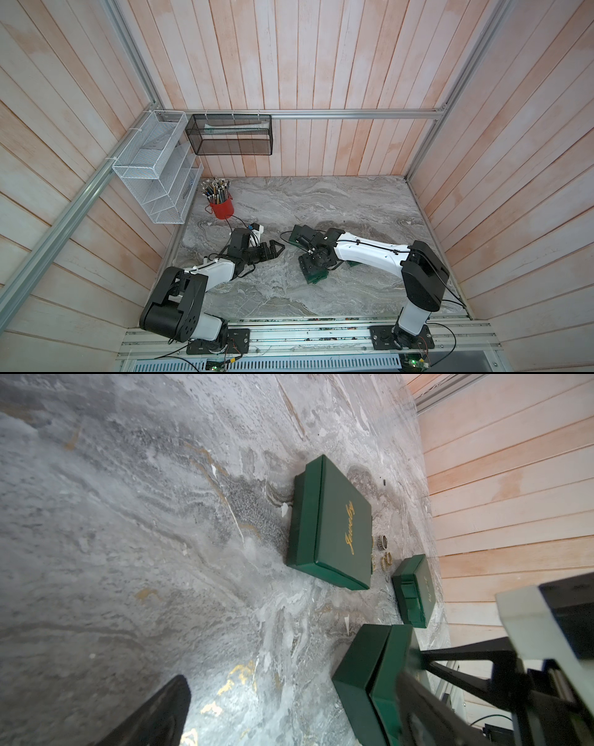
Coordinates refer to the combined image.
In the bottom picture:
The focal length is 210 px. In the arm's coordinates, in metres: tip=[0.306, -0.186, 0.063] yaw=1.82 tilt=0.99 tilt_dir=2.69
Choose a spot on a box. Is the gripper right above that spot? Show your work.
Box: pixel (355, 684)
Going straight down, the gripper lands at: (237, 665)
Error right in the image ~ 0.103 m
Error up in the image ~ -0.025 m
Image right, in the arm's axes = (cos(yaw), sin(yaw)) = (cos(1.82), sin(1.82)) = (-0.247, 0.969)
Image up, in the arm's axes = (-sin(yaw), cos(yaw)) = (-0.969, -0.247)
Move = error right * image right + error up * image up = 0.103 * (-0.247, 0.969) + (-0.025) * (-0.969, -0.247) = (-0.001, 0.106) m
Goal = tip + move = (0.306, -0.186) + (-0.001, 0.106) = (0.305, -0.080) m
Length of the move = sqrt((-0.001)**2 + 0.106**2) = 0.106 m
Lined up (within 0.02 m)? 0.106 >= 0.02, so no
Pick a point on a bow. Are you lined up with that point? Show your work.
Bow: pixel (414, 593)
Going straight down, the gripper lands at: (237, 665)
Error right in the image ~ 0.264 m
Error up in the image ~ 0.057 m
Image right, in the arm's axes = (cos(yaw), sin(yaw)) = (cos(1.82), sin(1.82)) = (-0.247, 0.969)
Image up, in the arm's axes = (-sin(yaw), cos(yaw)) = (-0.969, -0.247)
Move = error right * image right + error up * image up = 0.264 * (-0.247, 0.969) + 0.057 * (-0.969, -0.247) = (-0.120, 0.242) m
Goal = tip + move = (0.306, -0.186) + (-0.120, 0.242) = (0.186, 0.056) m
Length of the move = sqrt((-0.120)**2 + 0.242**2) = 0.270 m
Lined up (within 0.02 m)? 0.270 >= 0.02, so no
